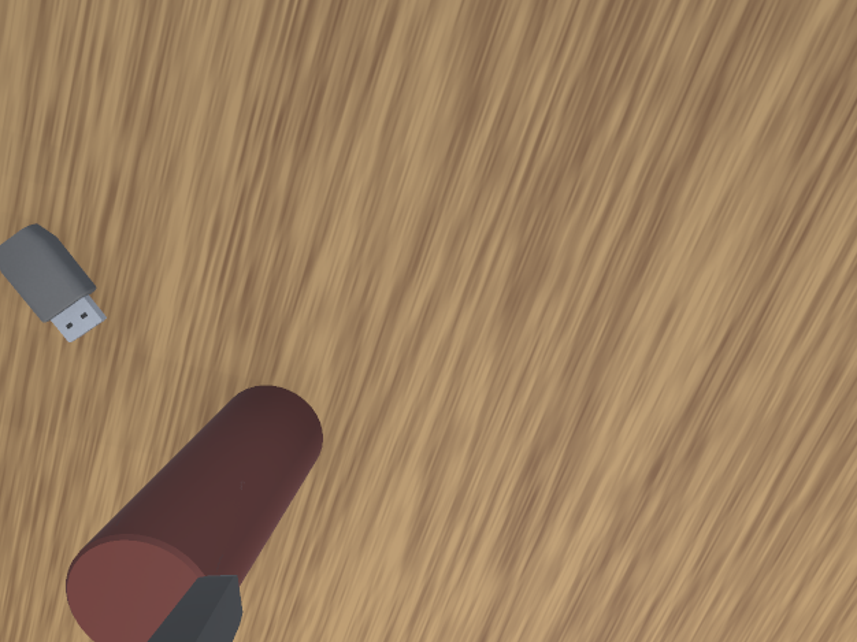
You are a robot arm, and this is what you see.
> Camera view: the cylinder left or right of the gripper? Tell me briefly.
Left!
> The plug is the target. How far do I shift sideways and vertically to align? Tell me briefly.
About 14.5 centimeters to the left and 2.1 centimeters up.
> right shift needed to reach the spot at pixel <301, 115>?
No.
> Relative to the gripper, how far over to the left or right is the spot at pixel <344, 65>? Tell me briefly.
5.4 centimeters to the left or so.
